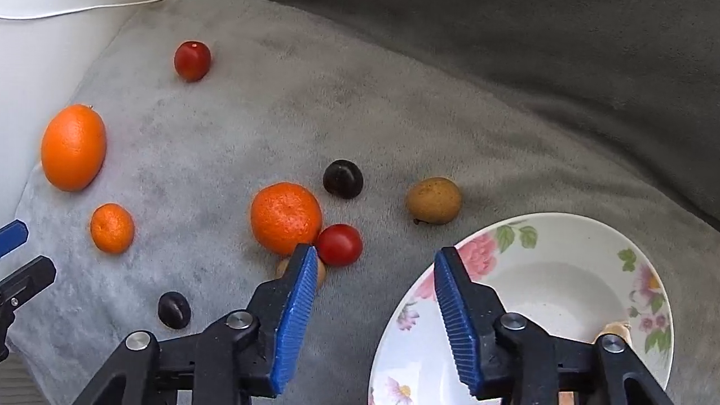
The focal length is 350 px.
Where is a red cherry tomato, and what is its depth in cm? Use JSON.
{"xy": [340, 244], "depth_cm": 18.1}
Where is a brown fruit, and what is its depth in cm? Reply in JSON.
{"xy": [433, 201], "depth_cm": 17.9}
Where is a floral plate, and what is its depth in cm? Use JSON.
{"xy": [562, 269], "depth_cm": 16.6}
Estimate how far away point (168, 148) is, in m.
0.23
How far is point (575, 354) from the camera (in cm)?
6.4
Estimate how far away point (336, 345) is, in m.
0.18
